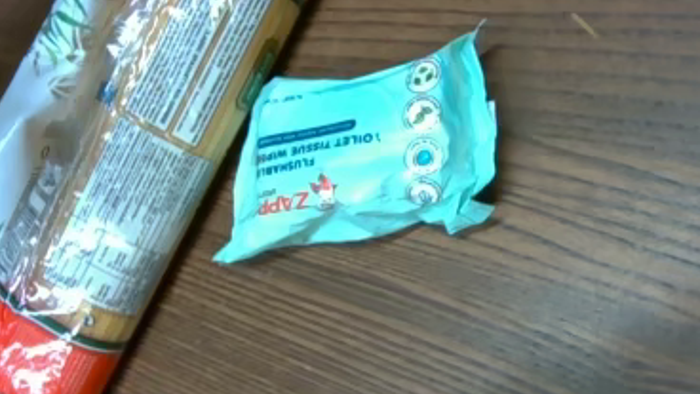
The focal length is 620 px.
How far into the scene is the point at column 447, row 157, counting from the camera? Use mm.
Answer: approx. 219 mm
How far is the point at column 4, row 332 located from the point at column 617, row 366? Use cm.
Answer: approx. 26.3 cm
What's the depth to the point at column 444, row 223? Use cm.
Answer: approx. 25.0 cm
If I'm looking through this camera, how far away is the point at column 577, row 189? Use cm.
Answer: approx. 22.9 cm
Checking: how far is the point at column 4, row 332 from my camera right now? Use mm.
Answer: approx. 288 mm
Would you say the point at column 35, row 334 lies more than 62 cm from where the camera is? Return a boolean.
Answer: false
